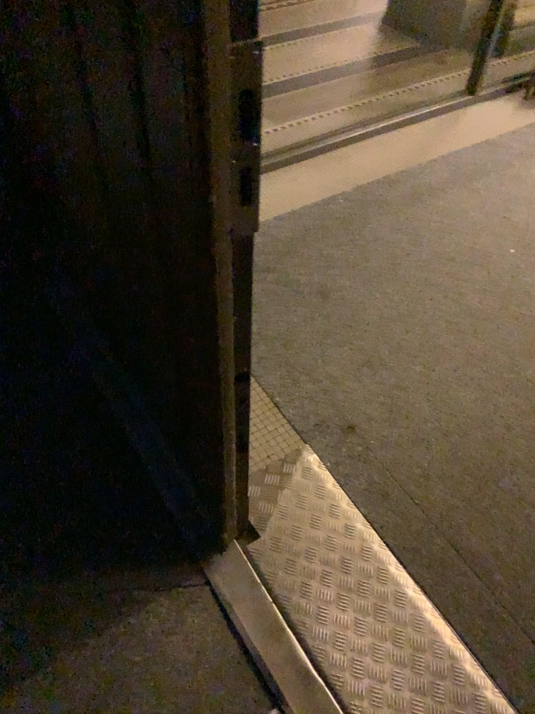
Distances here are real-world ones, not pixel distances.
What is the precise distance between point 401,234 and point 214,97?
70.7 inches

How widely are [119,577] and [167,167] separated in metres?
0.96

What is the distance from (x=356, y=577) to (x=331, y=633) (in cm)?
14

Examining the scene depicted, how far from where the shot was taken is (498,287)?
6.77ft

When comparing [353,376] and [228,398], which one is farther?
[353,376]

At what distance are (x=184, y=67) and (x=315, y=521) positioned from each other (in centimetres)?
115

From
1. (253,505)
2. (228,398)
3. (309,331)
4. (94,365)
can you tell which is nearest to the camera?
(228,398)

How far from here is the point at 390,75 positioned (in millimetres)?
3172

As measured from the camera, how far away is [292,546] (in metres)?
1.39

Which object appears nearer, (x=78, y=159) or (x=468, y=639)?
(x=78, y=159)

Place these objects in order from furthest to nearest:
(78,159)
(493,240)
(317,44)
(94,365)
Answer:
(317,44), (493,240), (94,365), (78,159)

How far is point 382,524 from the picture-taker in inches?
57.6

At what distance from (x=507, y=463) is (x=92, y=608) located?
43.5 inches

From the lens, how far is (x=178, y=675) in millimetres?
1188

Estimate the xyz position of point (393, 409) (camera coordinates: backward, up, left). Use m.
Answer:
(-1.70, -0.17, -0.36)

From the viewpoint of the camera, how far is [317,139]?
270cm

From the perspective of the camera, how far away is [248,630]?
1230 mm

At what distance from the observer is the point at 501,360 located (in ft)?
6.05

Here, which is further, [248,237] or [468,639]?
[468,639]

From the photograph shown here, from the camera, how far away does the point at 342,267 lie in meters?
2.10

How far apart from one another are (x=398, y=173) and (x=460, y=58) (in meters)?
1.31

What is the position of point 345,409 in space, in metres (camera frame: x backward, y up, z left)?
(-1.70, -0.17, -0.23)

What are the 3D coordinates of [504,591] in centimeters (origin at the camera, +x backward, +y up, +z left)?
(-138, -56, -55)
